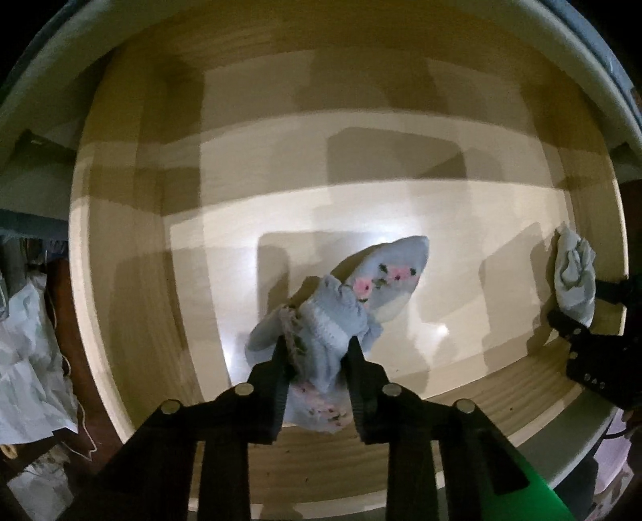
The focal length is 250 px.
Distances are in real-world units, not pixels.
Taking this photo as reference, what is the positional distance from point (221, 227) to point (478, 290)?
6.86 inches

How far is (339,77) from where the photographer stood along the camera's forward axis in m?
0.134

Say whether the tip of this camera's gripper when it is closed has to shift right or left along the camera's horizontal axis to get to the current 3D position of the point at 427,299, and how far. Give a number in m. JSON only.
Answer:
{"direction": "right", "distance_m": 0.070}

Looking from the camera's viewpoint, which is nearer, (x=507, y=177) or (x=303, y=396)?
(x=303, y=396)

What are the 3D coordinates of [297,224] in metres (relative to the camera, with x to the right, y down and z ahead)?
(-0.012, -0.030, 0.139)

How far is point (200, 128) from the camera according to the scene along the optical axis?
5.20 inches

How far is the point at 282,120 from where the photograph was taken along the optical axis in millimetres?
135

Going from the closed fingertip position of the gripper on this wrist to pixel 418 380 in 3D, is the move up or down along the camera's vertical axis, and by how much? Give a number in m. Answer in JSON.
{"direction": "down", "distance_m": 0.037}

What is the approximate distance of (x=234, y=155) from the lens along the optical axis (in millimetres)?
135

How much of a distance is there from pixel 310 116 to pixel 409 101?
0.075 m

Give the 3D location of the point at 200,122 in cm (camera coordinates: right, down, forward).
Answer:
(-8.0, -10.6, 13.2)

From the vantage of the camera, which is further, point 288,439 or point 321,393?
point 288,439

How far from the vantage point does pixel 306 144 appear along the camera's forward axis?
0.446ft

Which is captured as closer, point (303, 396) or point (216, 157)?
point (303, 396)

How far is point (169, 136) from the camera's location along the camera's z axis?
0.130 meters

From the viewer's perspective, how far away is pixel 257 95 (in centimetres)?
13.3

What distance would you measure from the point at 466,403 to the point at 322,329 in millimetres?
68

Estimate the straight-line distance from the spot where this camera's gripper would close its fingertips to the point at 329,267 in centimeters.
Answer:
4.2

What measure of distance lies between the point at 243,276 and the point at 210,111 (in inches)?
4.70

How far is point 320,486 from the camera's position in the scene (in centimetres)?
9.7

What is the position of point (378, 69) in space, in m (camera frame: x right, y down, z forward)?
(0.047, -0.158, 0.134)

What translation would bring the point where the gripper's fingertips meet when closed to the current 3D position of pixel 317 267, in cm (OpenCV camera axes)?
(0.0, -3.9, 1.0)

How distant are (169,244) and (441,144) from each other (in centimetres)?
19.5

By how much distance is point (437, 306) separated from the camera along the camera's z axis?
0.475 feet

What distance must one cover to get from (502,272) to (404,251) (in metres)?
0.097
